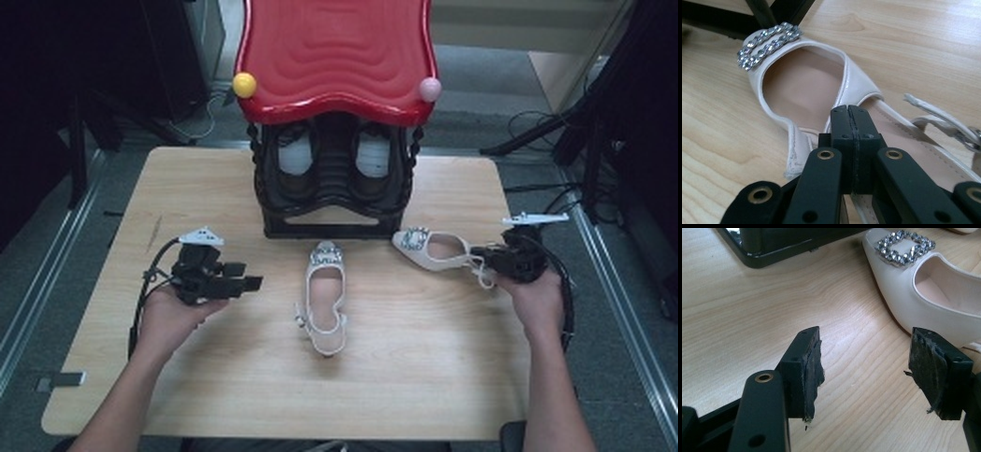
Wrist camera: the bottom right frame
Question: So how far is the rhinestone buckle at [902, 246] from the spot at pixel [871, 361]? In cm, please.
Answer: 11.3

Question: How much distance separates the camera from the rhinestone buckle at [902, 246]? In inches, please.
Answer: 7.3

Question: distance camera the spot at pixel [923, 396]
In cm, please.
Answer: 17.1

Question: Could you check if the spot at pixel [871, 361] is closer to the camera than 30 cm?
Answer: yes

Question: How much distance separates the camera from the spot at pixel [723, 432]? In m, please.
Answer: 0.066

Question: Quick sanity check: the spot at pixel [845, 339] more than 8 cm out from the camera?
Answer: yes

